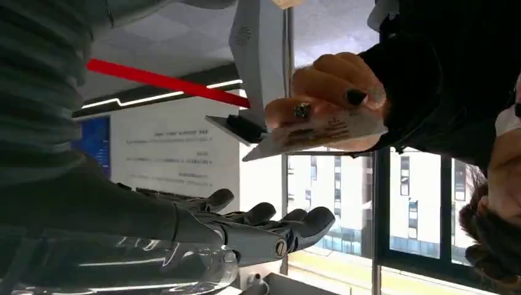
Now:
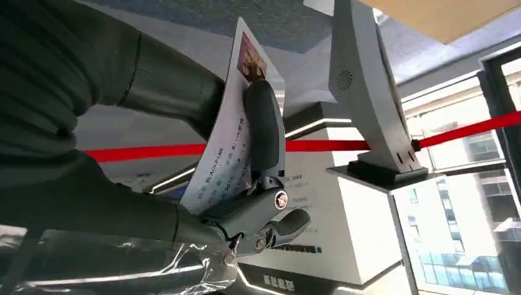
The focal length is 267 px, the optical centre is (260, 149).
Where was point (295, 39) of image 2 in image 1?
out of view
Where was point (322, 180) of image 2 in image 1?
[225, 139]
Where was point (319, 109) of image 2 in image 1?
[235, 70]
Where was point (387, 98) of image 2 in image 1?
[278, 65]
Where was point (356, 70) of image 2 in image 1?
[254, 29]
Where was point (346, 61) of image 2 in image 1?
[248, 18]
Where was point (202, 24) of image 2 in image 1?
out of view
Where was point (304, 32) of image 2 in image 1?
out of view
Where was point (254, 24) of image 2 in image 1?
out of view
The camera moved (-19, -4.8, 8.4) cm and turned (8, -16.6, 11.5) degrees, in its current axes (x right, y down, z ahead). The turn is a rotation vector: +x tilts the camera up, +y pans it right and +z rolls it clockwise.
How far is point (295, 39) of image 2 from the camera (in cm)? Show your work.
Match in image 1: out of view, so can't triangulate
Depth ≈ 174.9 cm
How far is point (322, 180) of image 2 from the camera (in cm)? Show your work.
Match in image 1: (225, 139)
Lens distortion: small
With the camera's turn undone = (225, 139) rotated by (-8, 16.6, -11.5) degrees = (305, 176)
Disparity in x = 305 - 322 = -17 px
Pixels from centre = 305 - 260 = 45 px
Depth = (focal length × move right - pixels from centre × move ahead) / disparity = (267 × (-19) - 45 × 8.4) / (-17) = (-5073 - 378) / (-17) = -5451 / (-17) = 320.6 cm
